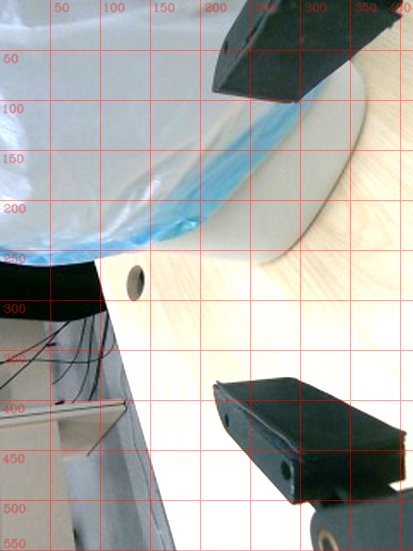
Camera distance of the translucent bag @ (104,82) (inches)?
About 6 in

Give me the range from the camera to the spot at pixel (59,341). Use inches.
About 93 in

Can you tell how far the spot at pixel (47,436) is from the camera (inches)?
About 57 in

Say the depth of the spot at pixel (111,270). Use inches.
About 22 in

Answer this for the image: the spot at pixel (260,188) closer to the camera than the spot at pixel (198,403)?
Yes

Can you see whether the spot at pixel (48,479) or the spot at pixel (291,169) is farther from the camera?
The spot at pixel (48,479)

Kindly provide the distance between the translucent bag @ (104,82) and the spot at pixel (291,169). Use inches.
About 6 in

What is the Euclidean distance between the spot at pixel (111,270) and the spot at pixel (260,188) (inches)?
About 15 in

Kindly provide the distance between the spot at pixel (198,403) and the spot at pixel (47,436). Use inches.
About 53 in

